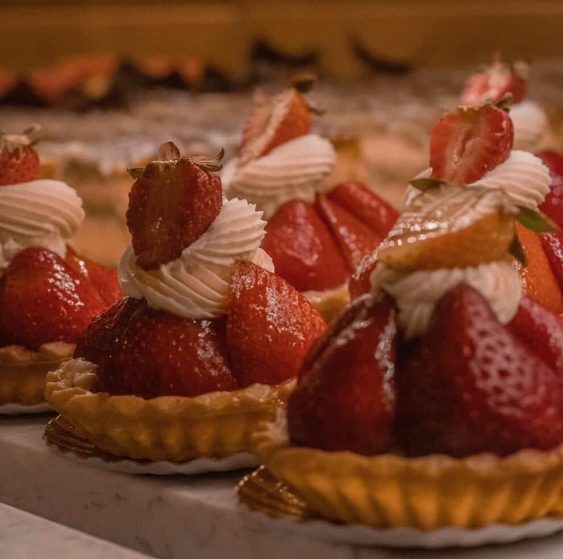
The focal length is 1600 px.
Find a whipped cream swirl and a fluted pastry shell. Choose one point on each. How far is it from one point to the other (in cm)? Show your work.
Whipped cream swirl: pixel (200, 266), depth ~ 57.2 cm
Fluted pastry shell: pixel (163, 417), depth ~ 55.5 cm
Gap in the image plane ~ 5.4 cm
Depth gap = 57.2 - 55.5 = 1.7 cm
Total distance = sqrt(gap in the image plane**2 + depth gap**2) = sqrt(5.4**2 + 1.7**2) = 5.7 cm
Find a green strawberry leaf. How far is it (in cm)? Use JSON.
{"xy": [536, 220], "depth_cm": 51.0}
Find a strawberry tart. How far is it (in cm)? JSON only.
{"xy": [187, 326], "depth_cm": 57.0}
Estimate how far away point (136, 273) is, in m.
0.582
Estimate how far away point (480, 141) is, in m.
0.595
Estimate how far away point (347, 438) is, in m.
0.489
